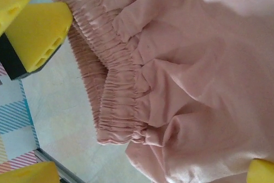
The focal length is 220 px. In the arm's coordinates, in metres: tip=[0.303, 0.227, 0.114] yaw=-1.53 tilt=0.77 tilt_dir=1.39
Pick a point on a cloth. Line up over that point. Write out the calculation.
Cloth: at (211, 80)
Spot straight below the gripper: (209, 131)
Offset right in the picture ~ -0.005 m
Offset up in the picture ~ 0.029 m
Picture right, in the arm's axes = (cos(yaw), sin(yaw)) = (cos(-1.53), sin(-1.53)) = (0.041, -0.999)
Picture up, in the arm's axes = (-sin(yaw), cos(yaw)) = (0.999, 0.041)
Move = offset right * picture right + offset up * picture up = -0.005 * (0.041, -0.999) + 0.029 * (0.999, 0.041) = (0.029, 0.006) m
New position = tip + move = (0.303, 0.227) + (0.029, 0.006) = (0.332, 0.233) m
Distance to move = sqrt(0.029**2 + 0.006**2) = 0.030 m
Already lined up (within 0.02 m)? 0.030 >= 0.02, so no
